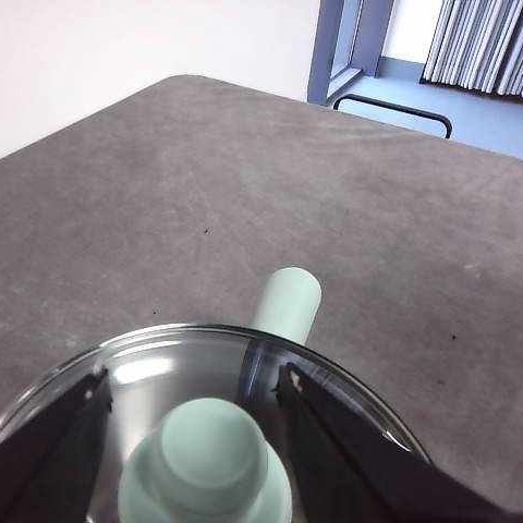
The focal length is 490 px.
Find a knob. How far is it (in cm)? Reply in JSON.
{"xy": [203, 463], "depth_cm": 12.7}
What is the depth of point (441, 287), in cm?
44.9
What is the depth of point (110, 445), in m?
0.20
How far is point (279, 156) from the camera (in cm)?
62.5
